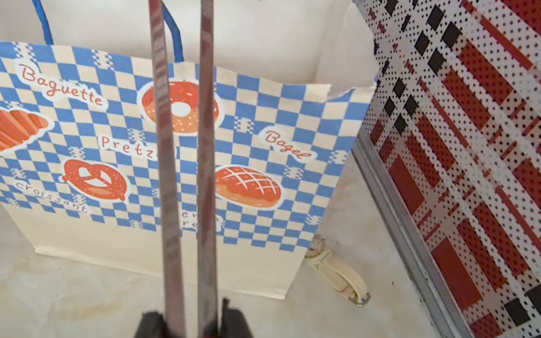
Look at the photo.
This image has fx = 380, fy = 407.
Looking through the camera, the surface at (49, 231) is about 34.8 cm away.
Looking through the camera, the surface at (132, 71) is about 19.5 cm away.
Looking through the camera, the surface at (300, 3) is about 31.1 cm away.
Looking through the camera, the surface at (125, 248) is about 35.8 cm away.
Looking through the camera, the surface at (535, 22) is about 35.4 cm away.
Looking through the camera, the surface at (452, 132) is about 46.2 cm away.
